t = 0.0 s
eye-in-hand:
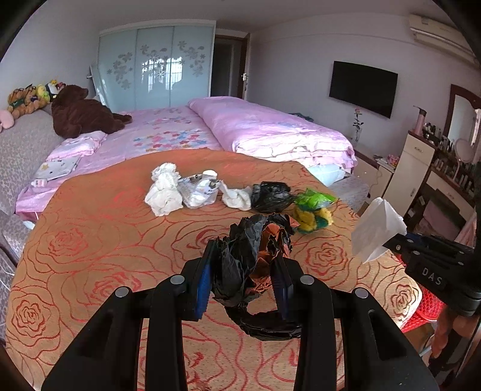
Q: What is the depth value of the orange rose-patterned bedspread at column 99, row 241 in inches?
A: about 7.5 in
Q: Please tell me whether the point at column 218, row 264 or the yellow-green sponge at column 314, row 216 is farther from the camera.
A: the yellow-green sponge at column 314, row 216
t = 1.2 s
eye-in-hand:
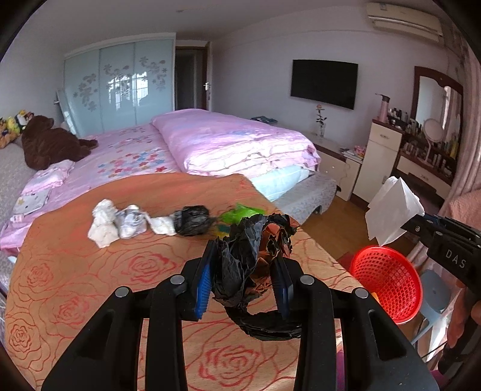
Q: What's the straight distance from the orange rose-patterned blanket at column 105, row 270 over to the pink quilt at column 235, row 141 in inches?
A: about 30.3 in
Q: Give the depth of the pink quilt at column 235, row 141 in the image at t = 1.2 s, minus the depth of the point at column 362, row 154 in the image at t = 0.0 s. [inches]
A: -22.8 in
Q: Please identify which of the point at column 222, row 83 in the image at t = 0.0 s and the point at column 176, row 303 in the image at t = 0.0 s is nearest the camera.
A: the point at column 176, row 303 in the image at t = 0.0 s
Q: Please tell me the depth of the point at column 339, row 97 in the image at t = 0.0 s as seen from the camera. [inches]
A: about 70.4 in
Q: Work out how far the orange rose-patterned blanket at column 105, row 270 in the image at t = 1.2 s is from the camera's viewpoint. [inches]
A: about 8.1 in
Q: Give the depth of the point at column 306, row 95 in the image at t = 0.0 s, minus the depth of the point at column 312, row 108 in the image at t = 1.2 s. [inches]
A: 15.4 in
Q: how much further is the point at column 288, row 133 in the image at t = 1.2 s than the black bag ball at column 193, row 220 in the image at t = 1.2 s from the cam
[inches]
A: about 30.7 in
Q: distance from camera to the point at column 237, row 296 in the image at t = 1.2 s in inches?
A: about 3.6 in
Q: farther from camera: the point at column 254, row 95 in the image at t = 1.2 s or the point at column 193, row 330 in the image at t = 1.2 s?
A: the point at column 254, row 95 in the image at t = 1.2 s
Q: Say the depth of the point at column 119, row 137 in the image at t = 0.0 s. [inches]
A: about 39.2 in
